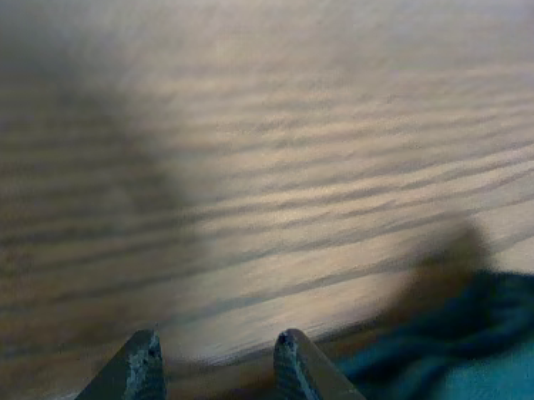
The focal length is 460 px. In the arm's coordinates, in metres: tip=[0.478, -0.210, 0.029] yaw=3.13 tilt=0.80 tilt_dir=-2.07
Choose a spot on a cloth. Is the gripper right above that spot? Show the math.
Cloth: pixel (493, 373)
Spot straight below the gripper: (162, 340)
Offset right in the picture ≈ 0.092 m
Offset up in the picture ≈ -0.010 m
Picture right, in the arm's axes = (cos(yaw), sin(yaw)) = (cos(3.13), sin(3.13)) = (-1.000, 0.012)
Picture up, in the arm's axes = (-sin(yaw), cos(yaw)) = (-0.012, -1.000)
Move = offset right * picture right + offset up * picture up = 0.092 * (-1.000, 0.012) + (-0.010) * (-0.012, -1.000) = (-0.092, 0.011) m
New position = tip + move = (0.478, -0.210) + (-0.092, 0.011) = (0.386, -0.199) m
Distance to move = sqrt((-0.092)^2 + 0.011^2) = 0.093 m
Lined up (within 0.02 m)? 0.093 >= 0.02, so no
